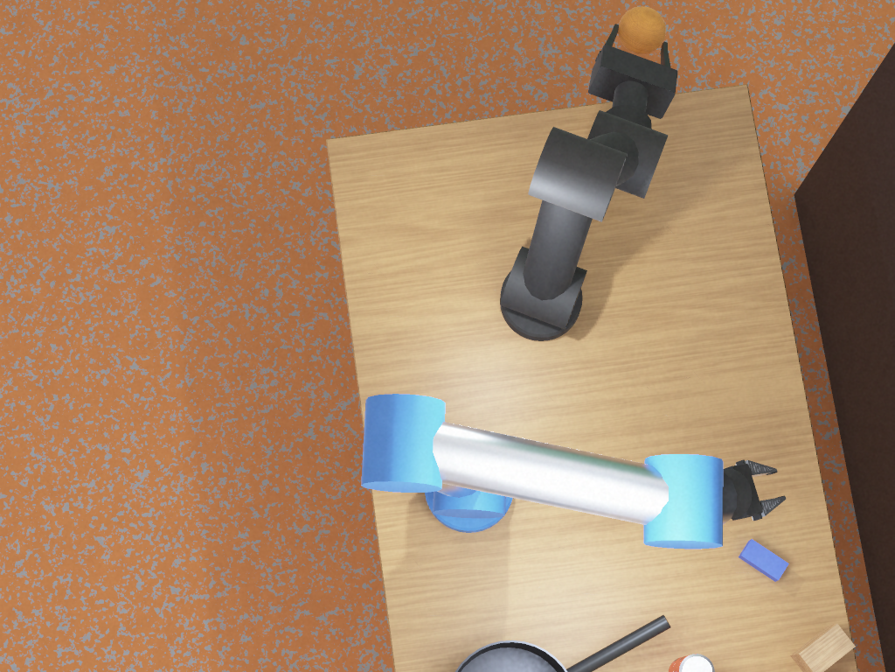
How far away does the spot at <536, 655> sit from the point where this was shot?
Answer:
264 centimeters
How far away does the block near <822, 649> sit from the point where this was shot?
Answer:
258 centimeters
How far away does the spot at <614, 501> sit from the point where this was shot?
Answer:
230 centimeters
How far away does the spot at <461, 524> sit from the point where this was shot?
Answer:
266 centimeters
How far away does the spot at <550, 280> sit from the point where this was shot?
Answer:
257 centimeters
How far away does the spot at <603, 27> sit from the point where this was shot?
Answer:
368 centimeters
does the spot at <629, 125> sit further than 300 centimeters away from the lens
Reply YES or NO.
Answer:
NO
